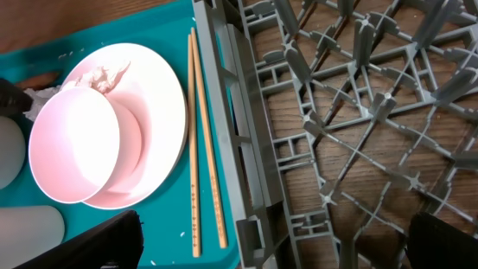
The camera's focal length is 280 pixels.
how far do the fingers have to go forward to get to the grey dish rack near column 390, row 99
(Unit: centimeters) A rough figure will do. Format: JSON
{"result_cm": 9}
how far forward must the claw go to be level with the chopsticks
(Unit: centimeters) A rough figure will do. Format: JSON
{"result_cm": 19}
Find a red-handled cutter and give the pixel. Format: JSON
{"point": null}
